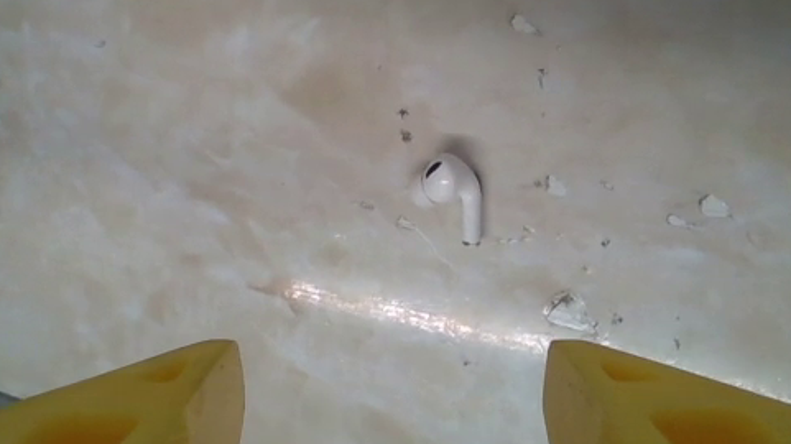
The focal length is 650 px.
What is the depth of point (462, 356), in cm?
23.0
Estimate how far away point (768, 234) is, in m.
0.193
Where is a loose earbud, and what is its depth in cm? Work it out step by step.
Pixel: (453, 189)
Edge pixels: (426, 170), (481, 217)
Span in the image = sqrt((481 - 426)^2 + (217 - 170)^2) = 72 px
True span: about 2.5 cm
Distance = focal length * true span / span in the image = 650 * 2.5 / 72 = 22.6 cm
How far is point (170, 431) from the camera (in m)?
0.067
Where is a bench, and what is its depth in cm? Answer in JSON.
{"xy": [111, 87], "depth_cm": 27.7}
